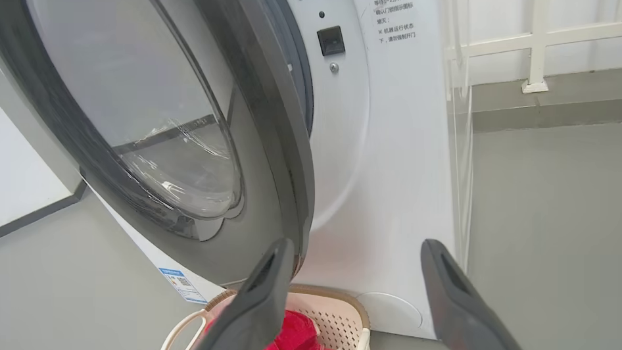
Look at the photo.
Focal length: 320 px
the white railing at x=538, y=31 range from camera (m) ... 1.05
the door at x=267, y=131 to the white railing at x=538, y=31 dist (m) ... 1.22
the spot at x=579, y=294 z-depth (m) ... 0.49
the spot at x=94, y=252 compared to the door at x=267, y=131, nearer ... door at x=267, y=131
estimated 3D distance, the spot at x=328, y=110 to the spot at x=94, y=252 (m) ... 1.22
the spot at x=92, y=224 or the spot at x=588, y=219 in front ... spot at x=588, y=219
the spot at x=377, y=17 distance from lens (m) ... 0.28
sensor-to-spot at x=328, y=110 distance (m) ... 0.36
